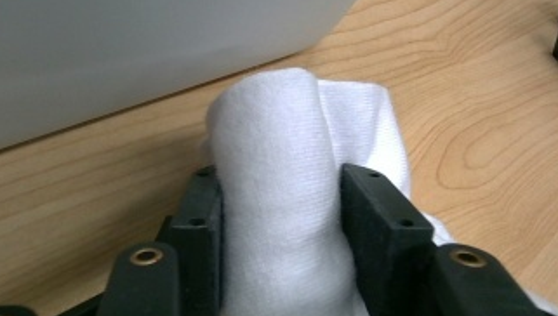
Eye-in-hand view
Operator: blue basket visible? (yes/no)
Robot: No.
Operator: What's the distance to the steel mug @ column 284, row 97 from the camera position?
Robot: I don't see any steel mug in this image.
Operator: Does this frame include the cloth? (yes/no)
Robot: Yes.
